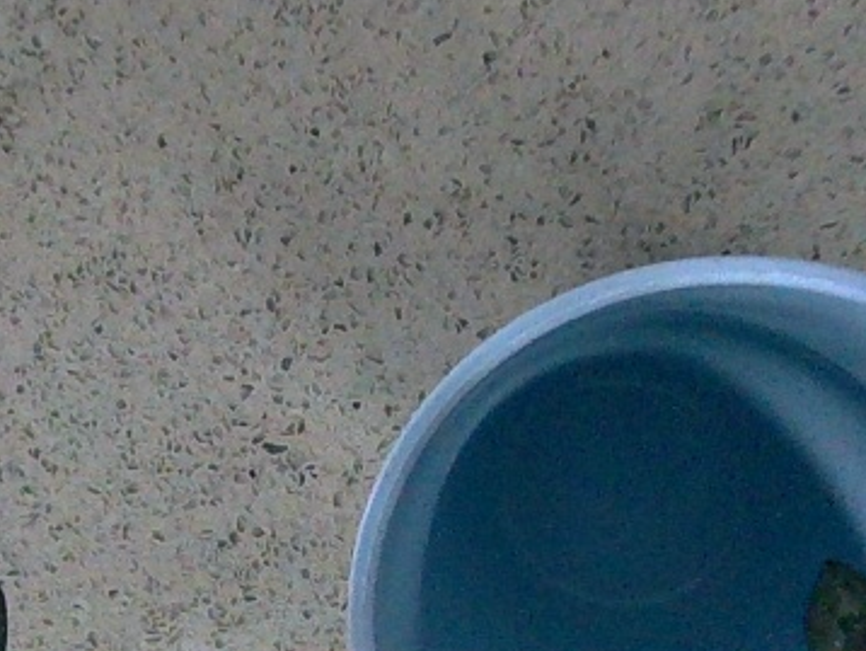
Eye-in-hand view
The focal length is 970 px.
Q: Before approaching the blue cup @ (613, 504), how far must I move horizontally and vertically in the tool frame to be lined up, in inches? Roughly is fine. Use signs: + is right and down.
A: [2, 2]
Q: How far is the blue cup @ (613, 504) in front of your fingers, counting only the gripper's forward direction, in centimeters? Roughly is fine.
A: 8
